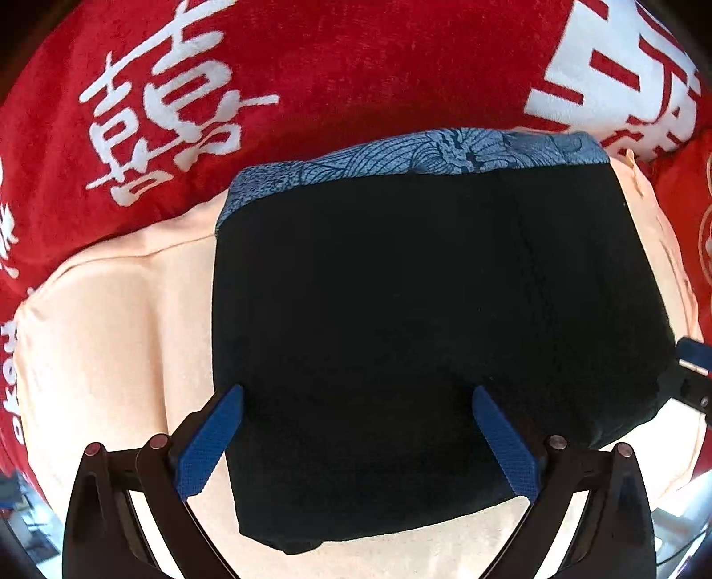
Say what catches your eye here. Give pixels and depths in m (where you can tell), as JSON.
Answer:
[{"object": "blue patterned waistband", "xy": [426, 153], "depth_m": 0.126}, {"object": "peach cushion", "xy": [116, 338]}, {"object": "black pants", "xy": [423, 321], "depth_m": 0.113}]

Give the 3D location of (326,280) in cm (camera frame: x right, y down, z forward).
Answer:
(-1.4, -0.9, 11.7)

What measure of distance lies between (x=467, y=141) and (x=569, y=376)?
139 mm

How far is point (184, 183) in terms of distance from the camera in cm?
18.4

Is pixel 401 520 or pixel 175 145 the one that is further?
pixel 175 145

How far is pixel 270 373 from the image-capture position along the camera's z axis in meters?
0.108

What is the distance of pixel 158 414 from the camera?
7.55 inches

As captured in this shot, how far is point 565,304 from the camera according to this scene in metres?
0.113

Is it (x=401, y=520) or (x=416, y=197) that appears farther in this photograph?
(x=416, y=197)

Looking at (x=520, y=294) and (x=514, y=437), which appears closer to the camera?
(x=514, y=437)

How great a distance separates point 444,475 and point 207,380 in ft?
0.617

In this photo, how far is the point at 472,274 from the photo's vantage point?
4.66 inches

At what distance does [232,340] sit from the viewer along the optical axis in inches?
4.52

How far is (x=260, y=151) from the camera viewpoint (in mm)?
175

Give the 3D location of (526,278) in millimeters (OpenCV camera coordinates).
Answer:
(83, -11, 118)

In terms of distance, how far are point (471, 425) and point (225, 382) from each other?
11.1cm

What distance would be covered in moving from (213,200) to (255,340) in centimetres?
17.3

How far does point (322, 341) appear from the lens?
0.111 m
